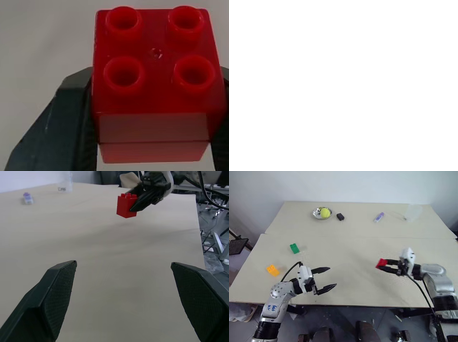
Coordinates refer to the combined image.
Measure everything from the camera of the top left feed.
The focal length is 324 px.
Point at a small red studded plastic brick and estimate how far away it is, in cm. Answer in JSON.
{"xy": [156, 87], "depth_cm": 7.5}
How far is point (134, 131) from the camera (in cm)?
7.9
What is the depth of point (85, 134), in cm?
6.6
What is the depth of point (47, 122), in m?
0.066
